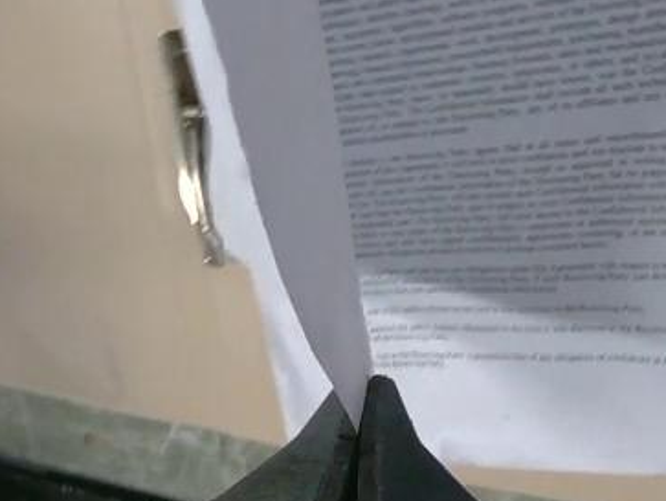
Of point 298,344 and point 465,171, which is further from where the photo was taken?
point 298,344

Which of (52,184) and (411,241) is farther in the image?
(52,184)

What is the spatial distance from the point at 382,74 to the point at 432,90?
2.0 centimetres

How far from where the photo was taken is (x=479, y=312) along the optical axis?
29.1cm

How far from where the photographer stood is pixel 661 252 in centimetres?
25.1

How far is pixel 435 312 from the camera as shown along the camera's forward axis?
0.300 m

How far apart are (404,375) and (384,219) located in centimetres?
7.4

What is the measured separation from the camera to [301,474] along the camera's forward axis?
90 mm

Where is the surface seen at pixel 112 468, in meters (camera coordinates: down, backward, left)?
(0.133, -0.440, 0.133)

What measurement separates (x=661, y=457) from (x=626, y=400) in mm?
29

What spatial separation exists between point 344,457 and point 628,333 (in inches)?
8.04

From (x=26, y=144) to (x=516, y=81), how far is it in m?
0.238

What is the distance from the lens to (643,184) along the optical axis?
24.6 centimetres

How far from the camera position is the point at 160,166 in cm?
33.3

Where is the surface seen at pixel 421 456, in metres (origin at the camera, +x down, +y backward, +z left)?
(0.028, -0.097, -0.012)

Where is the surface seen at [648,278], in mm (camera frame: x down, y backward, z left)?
(10, -256, -116)

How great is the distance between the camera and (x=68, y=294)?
39.3 cm

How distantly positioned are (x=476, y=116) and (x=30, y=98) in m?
0.212

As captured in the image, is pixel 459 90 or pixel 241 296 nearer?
pixel 459 90

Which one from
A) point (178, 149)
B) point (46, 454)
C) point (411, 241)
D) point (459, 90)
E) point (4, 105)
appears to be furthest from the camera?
point (46, 454)

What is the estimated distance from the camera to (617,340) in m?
0.270

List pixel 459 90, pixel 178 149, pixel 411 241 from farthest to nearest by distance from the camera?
pixel 178 149 → pixel 411 241 → pixel 459 90

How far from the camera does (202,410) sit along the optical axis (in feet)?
1.261
